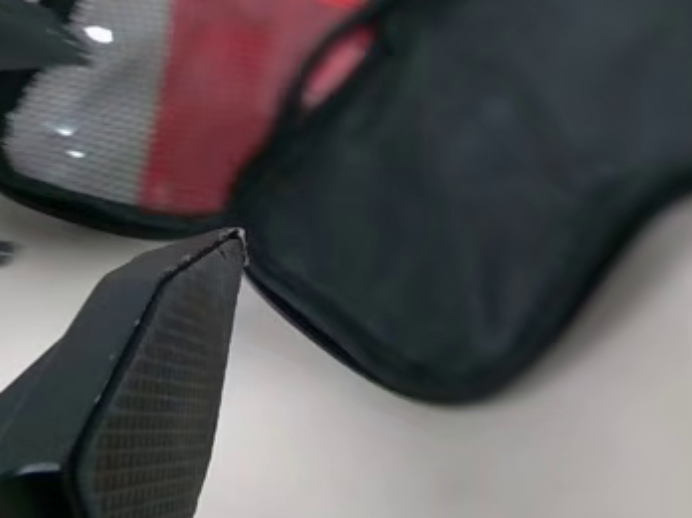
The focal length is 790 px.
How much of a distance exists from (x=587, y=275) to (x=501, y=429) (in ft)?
0.179

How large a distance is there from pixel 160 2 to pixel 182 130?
2.12 inches

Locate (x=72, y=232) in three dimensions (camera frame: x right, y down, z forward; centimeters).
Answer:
(-9.3, -1.0, 27.7)

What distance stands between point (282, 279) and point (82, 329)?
17.5cm

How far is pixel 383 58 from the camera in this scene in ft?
0.930

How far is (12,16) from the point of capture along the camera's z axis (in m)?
0.218

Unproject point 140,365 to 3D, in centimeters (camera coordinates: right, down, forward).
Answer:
(-1.8, 0.9, 7.3)

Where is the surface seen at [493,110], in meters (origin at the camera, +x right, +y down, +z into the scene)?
(0.052, -0.052, 0.271)

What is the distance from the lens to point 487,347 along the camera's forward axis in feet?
0.743

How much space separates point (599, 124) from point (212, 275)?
203 mm

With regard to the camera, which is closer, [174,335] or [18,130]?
[174,335]

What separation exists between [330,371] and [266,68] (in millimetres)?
116

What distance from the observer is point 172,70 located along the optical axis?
11.53 inches

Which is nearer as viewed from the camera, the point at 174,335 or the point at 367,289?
the point at 174,335

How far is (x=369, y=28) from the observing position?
0.290 m

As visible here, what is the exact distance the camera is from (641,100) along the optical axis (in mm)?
266

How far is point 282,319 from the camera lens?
0.813 ft

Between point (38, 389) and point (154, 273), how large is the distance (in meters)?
0.018

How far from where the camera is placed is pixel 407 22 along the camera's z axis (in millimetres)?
292

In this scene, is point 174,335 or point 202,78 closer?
point 174,335

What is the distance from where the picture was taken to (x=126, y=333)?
7.4 cm
